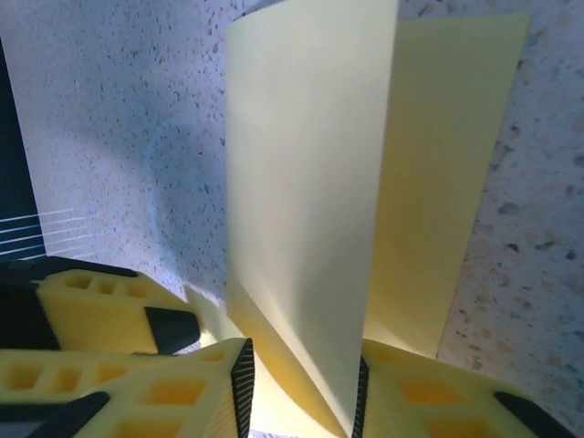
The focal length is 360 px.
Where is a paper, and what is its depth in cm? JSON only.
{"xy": [454, 64], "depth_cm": 7.6}
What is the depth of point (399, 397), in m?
0.061
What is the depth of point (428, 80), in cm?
8.0
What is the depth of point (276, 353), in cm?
14.8
